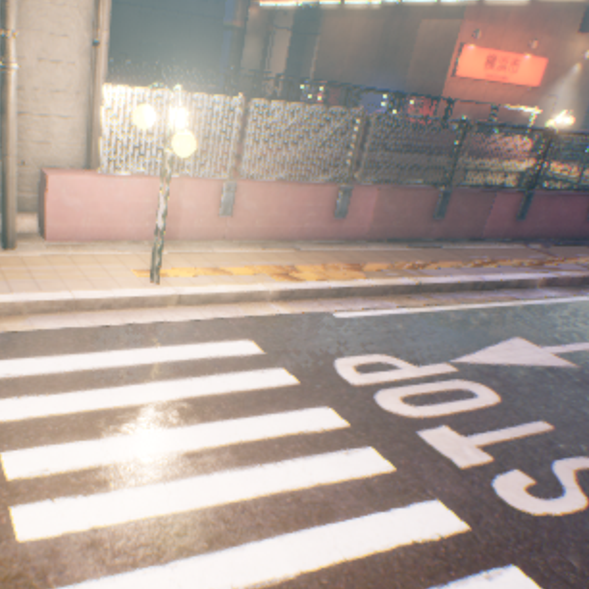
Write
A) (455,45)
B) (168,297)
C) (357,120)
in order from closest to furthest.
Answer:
(168,297)
(357,120)
(455,45)

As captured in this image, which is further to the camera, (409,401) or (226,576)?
(409,401)

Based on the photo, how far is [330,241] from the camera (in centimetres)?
1156

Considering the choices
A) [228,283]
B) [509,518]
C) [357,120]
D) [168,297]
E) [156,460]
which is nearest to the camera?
[156,460]

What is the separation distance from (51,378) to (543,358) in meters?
6.25

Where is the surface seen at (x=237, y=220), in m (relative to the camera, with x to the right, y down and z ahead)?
(-1.02, -1.20, 10.40)

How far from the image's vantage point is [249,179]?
34.5ft

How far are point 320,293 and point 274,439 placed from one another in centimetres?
395

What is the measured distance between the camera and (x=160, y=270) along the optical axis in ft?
28.0

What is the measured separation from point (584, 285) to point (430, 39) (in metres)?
28.5

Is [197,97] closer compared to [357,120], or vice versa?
[197,97]

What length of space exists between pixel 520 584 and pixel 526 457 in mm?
1845

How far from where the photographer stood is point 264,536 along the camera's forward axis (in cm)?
423

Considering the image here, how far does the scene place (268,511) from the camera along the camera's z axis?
4500mm

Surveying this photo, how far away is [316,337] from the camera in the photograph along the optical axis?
786cm

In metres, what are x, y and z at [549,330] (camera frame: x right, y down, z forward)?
(3.55, 0.58, 9.84)

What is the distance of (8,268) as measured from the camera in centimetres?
749

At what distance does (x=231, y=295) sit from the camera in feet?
27.1

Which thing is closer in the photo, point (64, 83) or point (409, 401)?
point (409, 401)

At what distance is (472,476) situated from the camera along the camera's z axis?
5.59 meters

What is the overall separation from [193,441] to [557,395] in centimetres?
450

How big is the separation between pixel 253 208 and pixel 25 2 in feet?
15.0

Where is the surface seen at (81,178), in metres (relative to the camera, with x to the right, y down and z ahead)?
(-3.09, -1.67, 8.63)
